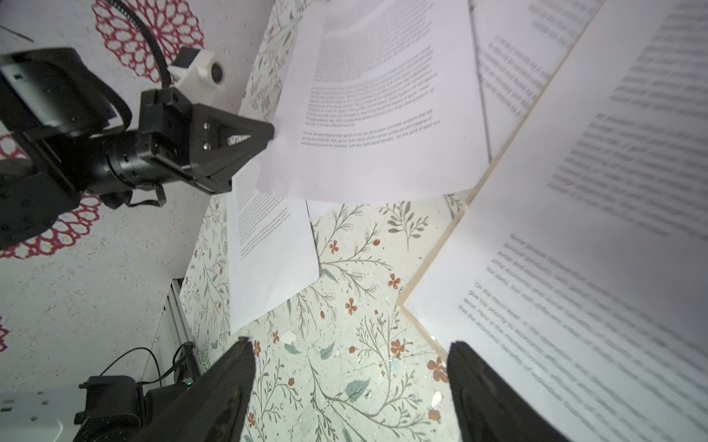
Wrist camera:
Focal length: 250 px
**How distant is the loose file near (382, 96) from the gripper fingertips?**
9.7 inches.

